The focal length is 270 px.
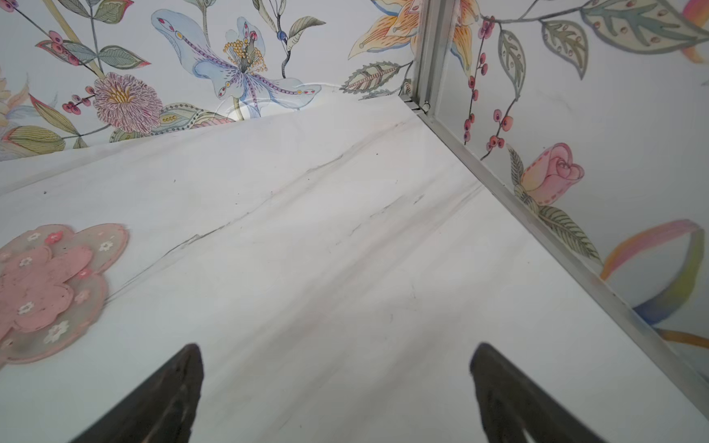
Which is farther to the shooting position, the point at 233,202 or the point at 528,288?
the point at 233,202

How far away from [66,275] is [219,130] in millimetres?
235

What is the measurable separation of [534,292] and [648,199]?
0.381 ft

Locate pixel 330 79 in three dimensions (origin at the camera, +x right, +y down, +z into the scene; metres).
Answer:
(-0.042, -0.222, 0.440)

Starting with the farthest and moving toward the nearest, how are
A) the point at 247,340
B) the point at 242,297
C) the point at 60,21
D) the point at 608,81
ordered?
the point at 60,21 → the point at 608,81 → the point at 242,297 → the point at 247,340

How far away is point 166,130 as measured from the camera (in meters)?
0.410

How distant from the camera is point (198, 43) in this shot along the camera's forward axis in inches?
14.15

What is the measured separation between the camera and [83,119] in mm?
370

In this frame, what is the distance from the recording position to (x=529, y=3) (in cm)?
27.6

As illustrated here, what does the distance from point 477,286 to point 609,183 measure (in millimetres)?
151

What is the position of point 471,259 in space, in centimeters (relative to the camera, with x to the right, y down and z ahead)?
(9.2, 2.7, 22.9)

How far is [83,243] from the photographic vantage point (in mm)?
235

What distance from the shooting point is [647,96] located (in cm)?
21.0

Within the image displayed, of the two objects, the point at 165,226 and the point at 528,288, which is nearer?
the point at 528,288

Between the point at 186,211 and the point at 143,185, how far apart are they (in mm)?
82

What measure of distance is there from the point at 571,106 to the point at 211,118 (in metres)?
0.467

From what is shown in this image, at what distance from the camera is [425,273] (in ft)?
0.720

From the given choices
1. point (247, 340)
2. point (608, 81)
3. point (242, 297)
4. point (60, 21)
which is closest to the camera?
point (247, 340)

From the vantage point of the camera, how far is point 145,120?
1.295ft

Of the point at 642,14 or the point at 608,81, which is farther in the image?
the point at 608,81

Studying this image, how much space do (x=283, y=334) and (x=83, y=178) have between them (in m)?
0.325

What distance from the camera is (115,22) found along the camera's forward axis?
317mm

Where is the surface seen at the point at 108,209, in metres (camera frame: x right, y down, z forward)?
(-0.258, -0.012, 0.265)
